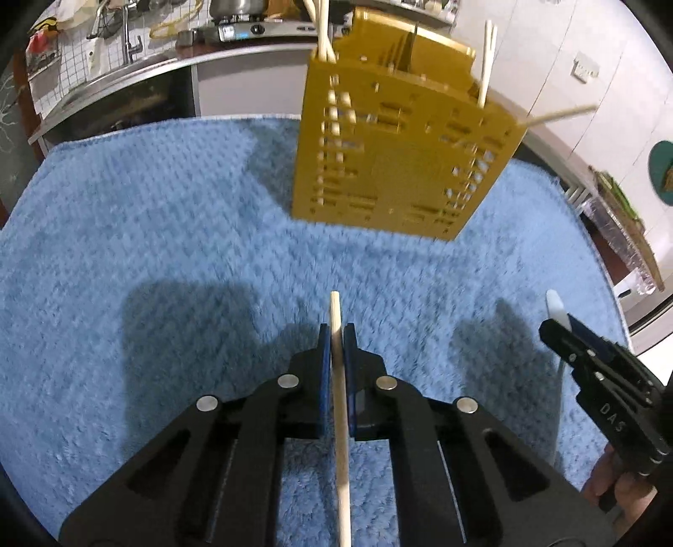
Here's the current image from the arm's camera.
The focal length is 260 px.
> How far back from the surface at (311, 423) is the surface at (447, 68) along the optical axis in centimeters? Just the number.
9.0
> Ranking the pale wooden chopstick at (338, 404) and the surface at (257, 400) by distance from the camera, which comes out farther?
pale wooden chopstick at (338, 404)
> Need the farther of the surface at (234, 259) and the surface at (284, 91) from the camera.
surface at (284, 91)
> Quick one: the surface at (129, 332) nearer the lens than the surface at (550, 208)?
Yes
> Roughly how far is the surface at (550, 208) from the surface at (257, 400) in the actual scene in centimeters? Just the number.
50.9
